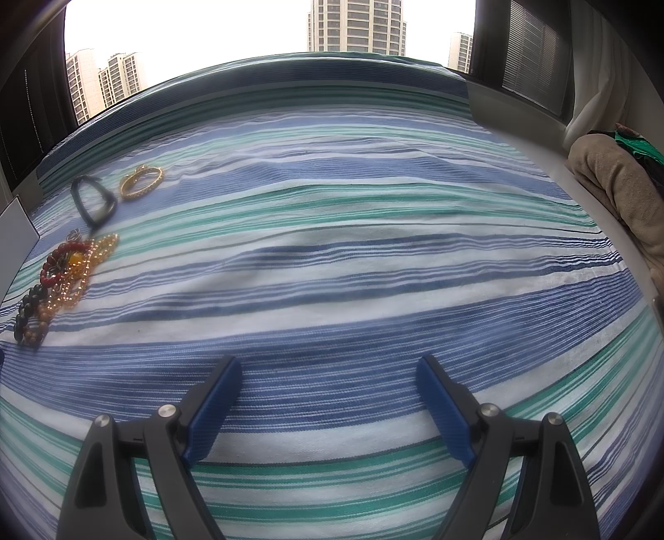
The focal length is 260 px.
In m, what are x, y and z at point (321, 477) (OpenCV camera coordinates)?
(-0.003, 0.078, 0.084)

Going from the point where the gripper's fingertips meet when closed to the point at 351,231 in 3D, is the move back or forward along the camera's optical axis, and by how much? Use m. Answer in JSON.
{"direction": "forward", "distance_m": 0.044}

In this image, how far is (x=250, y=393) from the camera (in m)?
0.106

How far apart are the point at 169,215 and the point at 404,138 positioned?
31.1 centimetres

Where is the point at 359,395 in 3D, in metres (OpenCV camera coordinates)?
(0.013, 0.048, 0.107)

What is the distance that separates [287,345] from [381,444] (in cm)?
6.4

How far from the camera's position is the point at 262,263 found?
6.07 inches

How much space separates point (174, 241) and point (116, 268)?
59 millimetres

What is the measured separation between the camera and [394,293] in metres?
0.142

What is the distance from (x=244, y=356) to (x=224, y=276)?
5.6 centimetres

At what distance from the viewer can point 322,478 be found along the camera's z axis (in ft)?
0.274

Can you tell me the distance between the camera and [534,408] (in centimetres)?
9.4

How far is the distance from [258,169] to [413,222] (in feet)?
0.536

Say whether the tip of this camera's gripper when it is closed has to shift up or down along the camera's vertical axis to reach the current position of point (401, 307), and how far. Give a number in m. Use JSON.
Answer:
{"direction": "up", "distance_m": 0.025}

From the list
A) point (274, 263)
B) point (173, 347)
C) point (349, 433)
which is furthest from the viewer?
point (274, 263)

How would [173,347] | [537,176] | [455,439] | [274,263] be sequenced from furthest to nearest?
[537,176] → [274,263] → [173,347] → [455,439]

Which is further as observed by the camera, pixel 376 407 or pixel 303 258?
pixel 303 258

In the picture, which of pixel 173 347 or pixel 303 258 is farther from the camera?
pixel 303 258

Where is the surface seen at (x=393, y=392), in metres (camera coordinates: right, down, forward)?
(0.029, 0.048, 0.108)

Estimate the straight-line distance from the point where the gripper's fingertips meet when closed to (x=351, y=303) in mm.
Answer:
31

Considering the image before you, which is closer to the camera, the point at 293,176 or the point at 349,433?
the point at 349,433

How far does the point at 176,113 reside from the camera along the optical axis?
0.375 meters

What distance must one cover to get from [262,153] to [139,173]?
189 mm

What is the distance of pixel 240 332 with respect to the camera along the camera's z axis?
0.410 feet

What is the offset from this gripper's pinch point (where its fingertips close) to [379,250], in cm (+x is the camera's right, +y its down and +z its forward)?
(3.1, -6.0, 3.4)

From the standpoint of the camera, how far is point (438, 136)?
331 mm

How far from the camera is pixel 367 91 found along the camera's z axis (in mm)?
422
